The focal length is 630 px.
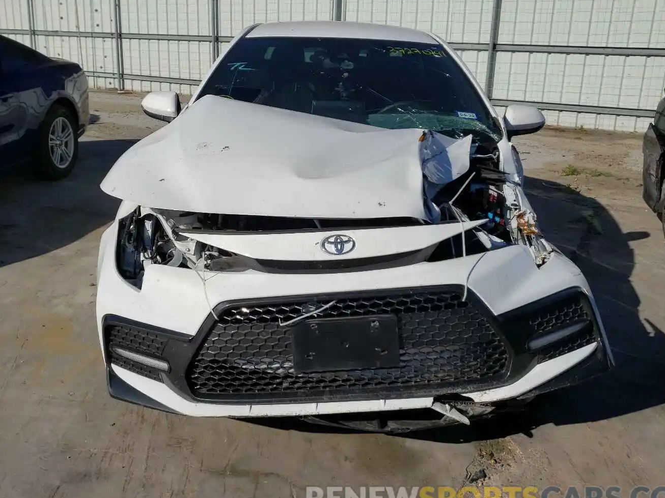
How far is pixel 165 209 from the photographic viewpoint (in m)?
2.42

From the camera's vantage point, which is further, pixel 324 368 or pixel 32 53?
pixel 32 53

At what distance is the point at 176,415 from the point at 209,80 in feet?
6.54

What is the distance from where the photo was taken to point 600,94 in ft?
33.6

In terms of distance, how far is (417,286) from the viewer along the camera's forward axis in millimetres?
2146

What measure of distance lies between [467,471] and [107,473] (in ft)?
4.57

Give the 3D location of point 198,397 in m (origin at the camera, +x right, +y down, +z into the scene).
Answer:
(-0.47, 0.52, 2.22)

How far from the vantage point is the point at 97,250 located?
4584 millimetres

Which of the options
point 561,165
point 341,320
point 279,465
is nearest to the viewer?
point 341,320

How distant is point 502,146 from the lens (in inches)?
125

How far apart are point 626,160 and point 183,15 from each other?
342 inches

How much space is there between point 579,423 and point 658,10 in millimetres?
9070

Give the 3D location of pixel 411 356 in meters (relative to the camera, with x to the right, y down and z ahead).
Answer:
(0.27, 0.37, 2.22)

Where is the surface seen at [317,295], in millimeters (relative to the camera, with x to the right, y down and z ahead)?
(-51, 154, 2119)

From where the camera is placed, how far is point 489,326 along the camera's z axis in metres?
2.20

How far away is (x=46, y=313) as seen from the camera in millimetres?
3638

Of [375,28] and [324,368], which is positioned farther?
[375,28]

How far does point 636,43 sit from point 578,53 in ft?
2.76

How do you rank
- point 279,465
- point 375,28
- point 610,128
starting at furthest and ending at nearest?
point 610,128 > point 375,28 > point 279,465

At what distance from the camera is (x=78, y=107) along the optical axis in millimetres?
6298

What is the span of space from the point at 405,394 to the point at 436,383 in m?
0.12

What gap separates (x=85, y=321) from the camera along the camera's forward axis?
11.7 feet
